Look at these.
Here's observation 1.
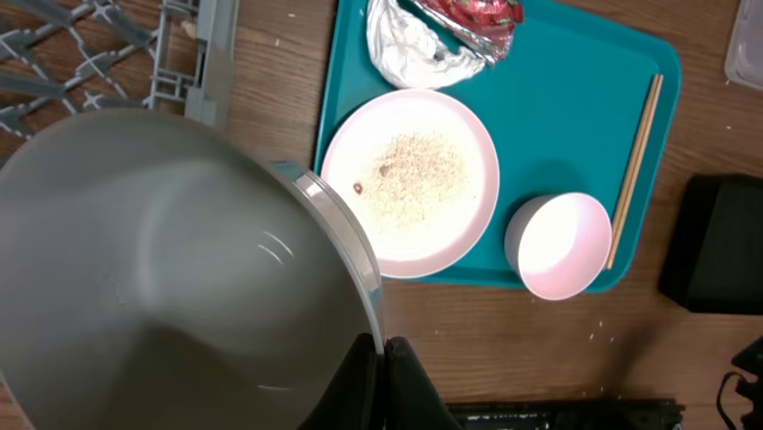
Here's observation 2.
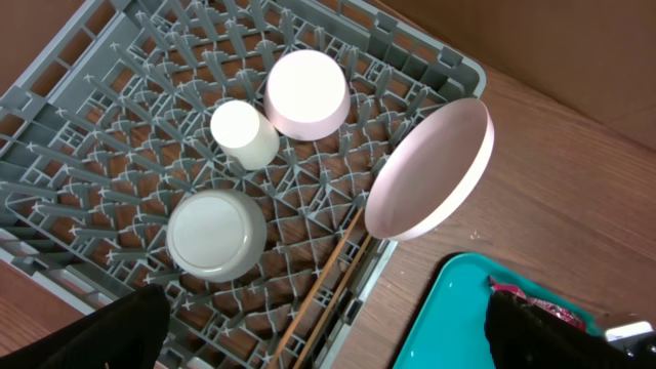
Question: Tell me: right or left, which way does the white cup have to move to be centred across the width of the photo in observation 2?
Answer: right

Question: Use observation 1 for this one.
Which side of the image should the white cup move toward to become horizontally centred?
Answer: left

